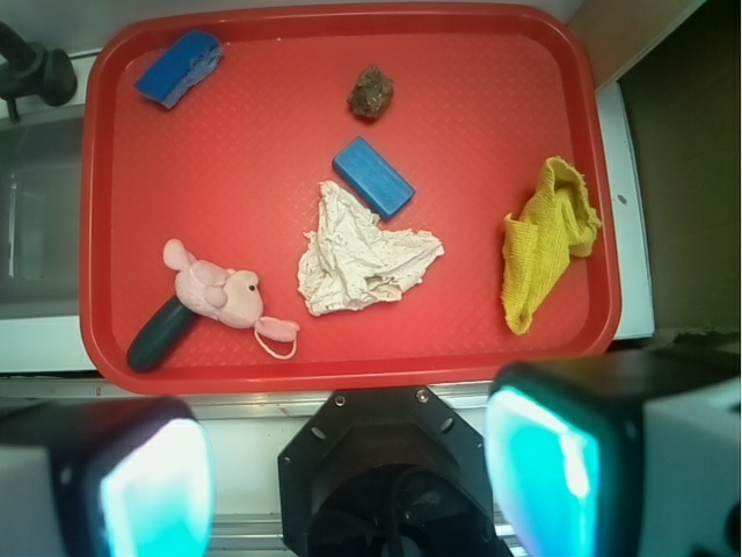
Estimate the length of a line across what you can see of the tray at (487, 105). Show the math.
True span ~ 40.7 cm
Opposite edges: (81, 208), (608, 185)
Apparent span = sqrt((608 - 81)**2 + (208 - 185)**2) = 528 px
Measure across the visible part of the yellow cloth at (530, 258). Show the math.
True span ~ 10.2 cm
Opposite edges: (501, 301), (585, 183)
Apparent span = sqrt((585 - 501)**2 + (301 - 183)**2) = 145 px
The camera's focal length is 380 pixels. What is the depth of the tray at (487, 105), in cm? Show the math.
Depth = focal length * true span / apparent span = 380 * 40.7 / 528 = 29.3 cm
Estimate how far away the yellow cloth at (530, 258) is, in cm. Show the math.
Depth = focal length * true span / apparent span = 380 * 10.2 / 145 = 26.7 cm
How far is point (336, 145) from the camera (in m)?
0.301
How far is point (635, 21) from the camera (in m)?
0.237
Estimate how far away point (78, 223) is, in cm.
30.1
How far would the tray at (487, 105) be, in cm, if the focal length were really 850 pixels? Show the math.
Depth = focal length * true span / apparent span = 850 * 40.7 / 528 = 65.5 cm
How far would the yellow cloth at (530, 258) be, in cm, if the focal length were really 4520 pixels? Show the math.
Depth = focal length * true span / apparent span = 4520 * 10.2 / 145 = 318.0 cm
